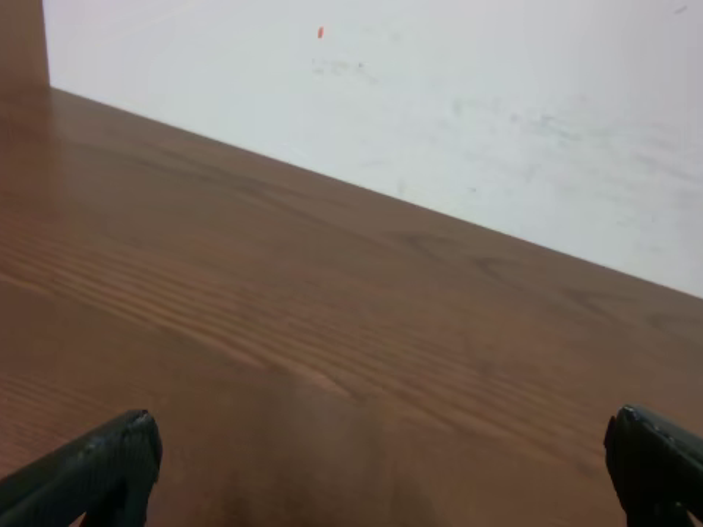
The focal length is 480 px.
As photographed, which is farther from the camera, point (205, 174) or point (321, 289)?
point (205, 174)

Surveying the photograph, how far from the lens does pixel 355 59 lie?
0.549m

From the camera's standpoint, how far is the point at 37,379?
28.3 cm

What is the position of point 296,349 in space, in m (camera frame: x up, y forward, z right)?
(-0.062, 0.349, -0.039)

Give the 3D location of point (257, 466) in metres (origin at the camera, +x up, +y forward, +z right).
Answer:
(-0.112, 0.266, -0.052)

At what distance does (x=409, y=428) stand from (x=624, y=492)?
0.232 metres

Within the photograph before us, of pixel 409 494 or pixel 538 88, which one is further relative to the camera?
pixel 538 88

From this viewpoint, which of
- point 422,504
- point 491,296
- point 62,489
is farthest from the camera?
point 491,296

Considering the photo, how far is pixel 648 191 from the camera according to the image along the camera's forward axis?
53.5 cm

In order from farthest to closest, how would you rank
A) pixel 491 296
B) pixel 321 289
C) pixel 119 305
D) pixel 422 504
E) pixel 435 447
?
pixel 491 296 > pixel 321 289 > pixel 119 305 > pixel 435 447 > pixel 422 504

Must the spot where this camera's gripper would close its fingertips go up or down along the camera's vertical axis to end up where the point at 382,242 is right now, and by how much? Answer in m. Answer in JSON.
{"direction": "up", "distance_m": 0.057}

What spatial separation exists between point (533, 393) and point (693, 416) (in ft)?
0.497

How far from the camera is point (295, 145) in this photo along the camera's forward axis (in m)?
0.615

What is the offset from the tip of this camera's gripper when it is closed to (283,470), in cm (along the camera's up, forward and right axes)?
(-8.2, 17.2, -4.4)

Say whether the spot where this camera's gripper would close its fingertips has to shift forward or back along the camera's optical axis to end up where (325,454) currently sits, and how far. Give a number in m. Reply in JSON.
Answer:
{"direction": "forward", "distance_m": 0.186}

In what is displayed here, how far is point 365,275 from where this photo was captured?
0.450 metres

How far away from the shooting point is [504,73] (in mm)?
517

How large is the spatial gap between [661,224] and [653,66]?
18.5 cm

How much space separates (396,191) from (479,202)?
107 mm

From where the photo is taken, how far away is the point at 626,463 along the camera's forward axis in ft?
0.282

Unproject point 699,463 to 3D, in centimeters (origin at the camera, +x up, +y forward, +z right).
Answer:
(-3.0, 6.6, 5.1)

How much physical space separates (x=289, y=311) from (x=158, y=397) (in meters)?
0.121

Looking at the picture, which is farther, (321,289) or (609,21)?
(609,21)

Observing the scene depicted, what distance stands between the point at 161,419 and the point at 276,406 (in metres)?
0.066

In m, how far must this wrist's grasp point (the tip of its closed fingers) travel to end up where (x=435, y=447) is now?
0.228

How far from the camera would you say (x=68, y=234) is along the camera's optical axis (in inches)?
15.82

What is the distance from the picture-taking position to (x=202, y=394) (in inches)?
11.76
